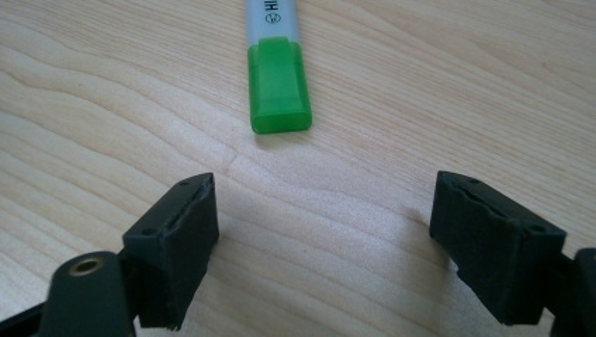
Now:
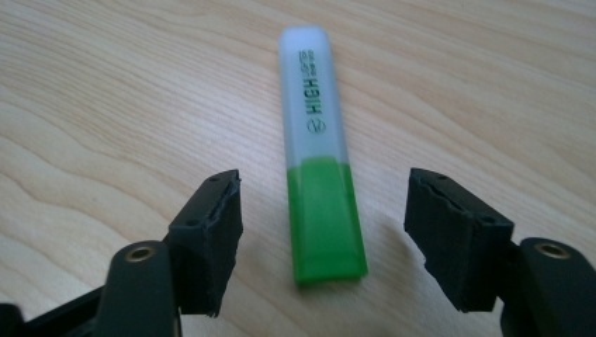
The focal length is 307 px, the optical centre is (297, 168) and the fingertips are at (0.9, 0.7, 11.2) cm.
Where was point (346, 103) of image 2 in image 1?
[303, 14]
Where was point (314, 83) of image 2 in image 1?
out of view
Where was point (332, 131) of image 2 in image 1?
[287, 20]
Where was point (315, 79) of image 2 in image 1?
out of view
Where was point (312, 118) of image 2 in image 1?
[270, 13]
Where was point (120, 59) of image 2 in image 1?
out of view
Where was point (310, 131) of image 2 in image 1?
[267, 21]
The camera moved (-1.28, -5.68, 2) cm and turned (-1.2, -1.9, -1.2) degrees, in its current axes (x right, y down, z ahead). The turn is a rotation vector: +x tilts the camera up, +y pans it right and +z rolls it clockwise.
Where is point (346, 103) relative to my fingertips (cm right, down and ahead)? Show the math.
Match in image 1: (303, 14)
Lens distortion: small
Without the rotation = (303, 14) rotated by (1.2, 1.9, 1.2) degrees = (317, 6)
Parallax in y = 6 − 103 = -97 px
Pixels from centre = 6 − 168 = -162 px
Depth = (focal length × move down − pixels from centre × move ahead) ÷ parallax = (307 × (-5.68) − (-162) × 2) ÷ (-97) = (-1743.76 − (-324)) ÷ (-97) = -1419.76 ÷ (-97) = 14.6 cm
Right of the camera = (x − centre x) × depth ÷ focal length = (346 − 297) × 14.6 ÷ 307 = 2.3 cm
Down from the camera = (y − centre y) × depth ÷ focal length = (103 − 168) × 14.6 ÷ 307 = -3.1 cm
From the fingertips = (right, down, depth) − fingertips = (2.3, -3.1, 14.6) − (0.9, 0.7, 11.2) = (1.4, -3.8, 3.4) cm
Between the fingers? no
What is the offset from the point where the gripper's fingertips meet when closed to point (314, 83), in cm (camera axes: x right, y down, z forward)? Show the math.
Match in image 1: out of view, so can't triangulate
Depth by eye ≈ 13.1 cm
Right of the camera = (x − centre x) × depth ÷ focal length = (314 − 297) × 13.1 ÷ 307 = 0.7 cm
Down from the camera = (y − centre y) × depth ÷ focal length = (83 − 168) × 13.1 ÷ 307 = -3.6 cm
From the fingertips = (right, down, depth) − fingertips = (0.7, -3.6, 13.1) − (0.9, 0.7, 11.2) = (-0.2, -4.3, 1.9) cm
Between the fingers? no
